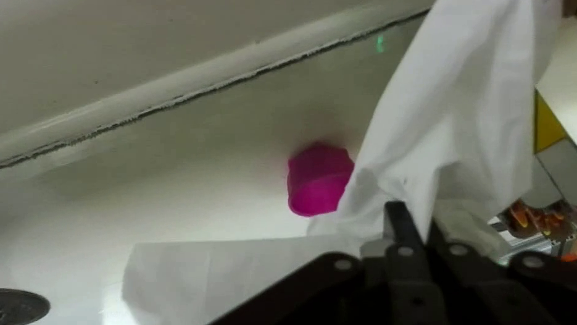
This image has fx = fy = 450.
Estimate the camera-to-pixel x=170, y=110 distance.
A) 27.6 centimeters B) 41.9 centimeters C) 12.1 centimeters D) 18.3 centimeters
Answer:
A) 27.6 centimeters
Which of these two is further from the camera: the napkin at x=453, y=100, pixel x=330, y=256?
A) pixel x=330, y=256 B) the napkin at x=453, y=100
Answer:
B) the napkin at x=453, y=100
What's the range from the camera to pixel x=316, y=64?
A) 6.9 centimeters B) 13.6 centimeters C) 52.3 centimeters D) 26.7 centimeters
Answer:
D) 26.7 centimeters
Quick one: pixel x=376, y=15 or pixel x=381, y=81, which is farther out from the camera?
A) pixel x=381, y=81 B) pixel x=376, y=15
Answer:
A) pixel x=381, y=81
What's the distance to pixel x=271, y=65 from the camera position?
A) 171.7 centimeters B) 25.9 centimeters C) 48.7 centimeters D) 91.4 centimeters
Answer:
B) 25.9 centimeters
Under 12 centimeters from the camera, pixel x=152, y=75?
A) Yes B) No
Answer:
B) No
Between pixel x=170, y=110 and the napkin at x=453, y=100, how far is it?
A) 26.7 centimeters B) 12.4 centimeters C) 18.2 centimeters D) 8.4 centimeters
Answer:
C) 18.2 centimeters
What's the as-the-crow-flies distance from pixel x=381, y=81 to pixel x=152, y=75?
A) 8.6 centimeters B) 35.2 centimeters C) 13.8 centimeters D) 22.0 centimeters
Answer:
C) 13.8 centimeters
